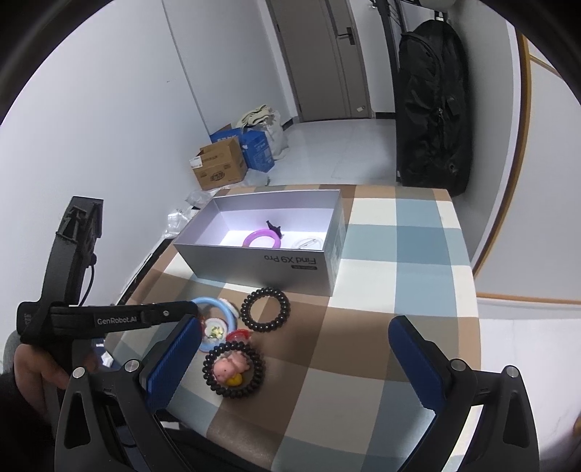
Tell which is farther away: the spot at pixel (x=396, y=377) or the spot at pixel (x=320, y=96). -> spot at pixel (x=320, y=96)
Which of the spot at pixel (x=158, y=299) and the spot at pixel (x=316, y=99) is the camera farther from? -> spot at pixel (x=316, y=99)
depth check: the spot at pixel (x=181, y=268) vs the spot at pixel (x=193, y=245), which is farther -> spot at pixel (x=181, y=268)
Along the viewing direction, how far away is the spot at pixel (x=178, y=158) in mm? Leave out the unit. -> 1057
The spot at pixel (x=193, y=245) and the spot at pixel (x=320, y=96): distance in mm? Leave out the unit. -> 2522
